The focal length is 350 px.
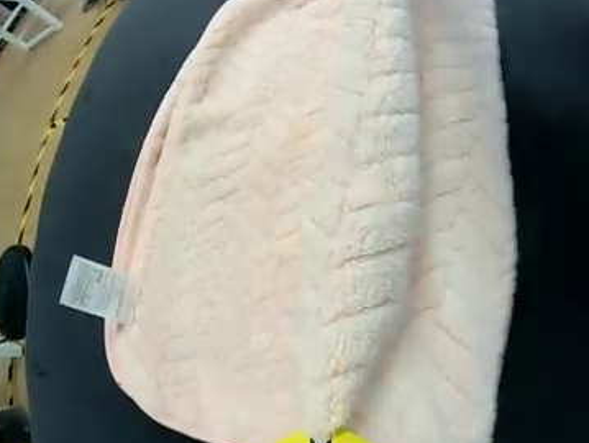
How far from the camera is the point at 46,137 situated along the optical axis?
54.69 inches

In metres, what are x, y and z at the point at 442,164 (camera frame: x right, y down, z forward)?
(0.069, -0.030, 0.155)

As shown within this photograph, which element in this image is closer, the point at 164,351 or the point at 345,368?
the point at 345,368

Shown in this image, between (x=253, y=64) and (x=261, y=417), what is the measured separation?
0.210 metres

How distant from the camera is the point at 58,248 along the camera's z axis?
0.256 meters

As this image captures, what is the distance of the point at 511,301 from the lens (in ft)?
0.516

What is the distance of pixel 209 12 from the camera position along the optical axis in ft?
0.914

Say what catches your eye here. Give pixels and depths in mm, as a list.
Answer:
- small white tag [92,289]: 186 mm

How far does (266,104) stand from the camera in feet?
0.658

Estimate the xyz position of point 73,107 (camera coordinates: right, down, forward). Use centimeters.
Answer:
(-23.4, -13.4, 30.4)

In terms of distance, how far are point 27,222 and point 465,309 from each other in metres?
1.747

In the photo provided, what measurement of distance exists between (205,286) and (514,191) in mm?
183

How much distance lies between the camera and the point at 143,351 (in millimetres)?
192

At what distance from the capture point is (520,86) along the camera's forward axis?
0.190 m

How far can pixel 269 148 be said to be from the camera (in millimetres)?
189

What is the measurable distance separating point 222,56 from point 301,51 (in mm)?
57

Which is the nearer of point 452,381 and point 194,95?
point 452,381

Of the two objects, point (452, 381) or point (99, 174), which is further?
point (99, 174)
